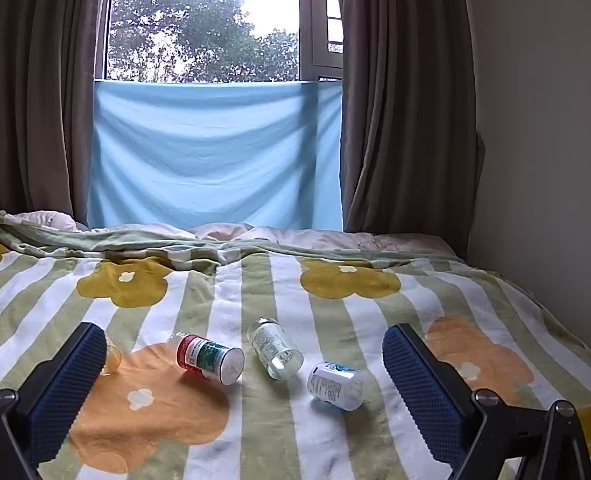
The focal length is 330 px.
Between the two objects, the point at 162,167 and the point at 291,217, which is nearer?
the point at 162,167

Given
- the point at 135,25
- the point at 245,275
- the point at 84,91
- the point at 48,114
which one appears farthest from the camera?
the point at 135,25

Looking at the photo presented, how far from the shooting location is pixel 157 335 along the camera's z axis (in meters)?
0.585

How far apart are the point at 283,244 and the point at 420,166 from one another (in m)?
0.650

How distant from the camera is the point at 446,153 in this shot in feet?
4.014

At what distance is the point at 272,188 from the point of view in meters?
1.364

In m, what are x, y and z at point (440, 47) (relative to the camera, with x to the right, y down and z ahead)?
(0.611, -0.749, 1.073)

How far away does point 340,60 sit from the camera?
1.249 meters

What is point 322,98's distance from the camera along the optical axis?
4.203ft

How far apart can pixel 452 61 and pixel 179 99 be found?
113.9cm

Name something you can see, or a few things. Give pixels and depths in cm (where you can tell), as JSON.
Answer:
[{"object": "red-and-green", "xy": [211, 357], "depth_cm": 46.2}, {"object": "orange cup", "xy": [111, 355]}]

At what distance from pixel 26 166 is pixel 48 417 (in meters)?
1.373

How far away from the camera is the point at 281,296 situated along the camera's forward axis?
0.718 metres

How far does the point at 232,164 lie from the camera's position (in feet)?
4.287

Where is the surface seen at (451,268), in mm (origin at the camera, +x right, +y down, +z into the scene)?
(484, 87, 941)

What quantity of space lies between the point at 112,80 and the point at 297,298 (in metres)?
1.158

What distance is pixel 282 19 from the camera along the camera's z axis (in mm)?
1190

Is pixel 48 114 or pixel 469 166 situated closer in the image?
pixel 48 114
